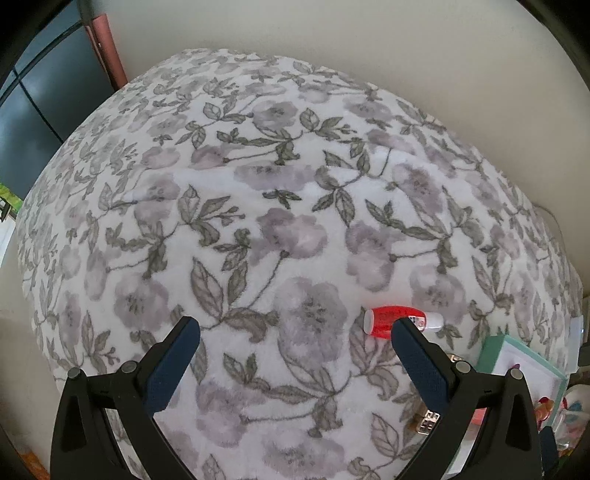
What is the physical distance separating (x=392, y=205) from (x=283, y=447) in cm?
25.6

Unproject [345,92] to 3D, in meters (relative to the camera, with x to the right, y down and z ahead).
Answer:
(0.083, -0.260, 0.291)

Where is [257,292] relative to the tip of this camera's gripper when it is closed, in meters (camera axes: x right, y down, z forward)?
(-0.031, -0.002, 0.059)

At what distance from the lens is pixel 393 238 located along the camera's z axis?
0.207 metres

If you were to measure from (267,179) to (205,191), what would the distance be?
0.066 metres

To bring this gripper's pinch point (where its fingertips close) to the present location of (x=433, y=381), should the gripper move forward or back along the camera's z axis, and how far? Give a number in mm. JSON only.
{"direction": "back", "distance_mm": 67}

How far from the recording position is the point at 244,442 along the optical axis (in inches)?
5.64

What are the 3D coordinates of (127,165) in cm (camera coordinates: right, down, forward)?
(-23.9, -12.7, 24.2)

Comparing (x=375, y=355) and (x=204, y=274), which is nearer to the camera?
(x=375, y=355)

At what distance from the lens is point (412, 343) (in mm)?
85

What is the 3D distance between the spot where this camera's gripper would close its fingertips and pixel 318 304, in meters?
0.060

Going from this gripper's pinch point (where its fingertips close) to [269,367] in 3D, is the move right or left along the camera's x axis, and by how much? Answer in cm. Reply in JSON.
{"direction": "left", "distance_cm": 2.0}

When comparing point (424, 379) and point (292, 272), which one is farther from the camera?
point (292, 272)

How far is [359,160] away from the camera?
0.779ft

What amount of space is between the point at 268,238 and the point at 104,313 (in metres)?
0.200

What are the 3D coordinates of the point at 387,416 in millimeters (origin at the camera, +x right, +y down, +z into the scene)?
(84, 146, 152)

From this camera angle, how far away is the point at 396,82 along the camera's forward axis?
0.955 ft

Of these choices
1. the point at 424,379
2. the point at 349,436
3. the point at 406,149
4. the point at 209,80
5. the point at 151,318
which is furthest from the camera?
the point at 209,80

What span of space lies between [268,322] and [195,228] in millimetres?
114

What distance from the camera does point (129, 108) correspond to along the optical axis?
0.302m

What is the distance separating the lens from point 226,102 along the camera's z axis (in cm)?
28.1

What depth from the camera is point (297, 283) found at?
0.631 feet

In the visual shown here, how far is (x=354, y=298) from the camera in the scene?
0.188m

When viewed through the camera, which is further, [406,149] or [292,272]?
[406,149]

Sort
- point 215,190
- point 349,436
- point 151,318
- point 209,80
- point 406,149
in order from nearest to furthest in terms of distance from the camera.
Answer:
1. point 349,436
2. point 151,318
3. point 215,190
4. point 406,149
5. point 209,80

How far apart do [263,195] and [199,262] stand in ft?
0.296

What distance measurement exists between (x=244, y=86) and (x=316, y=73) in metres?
0.134
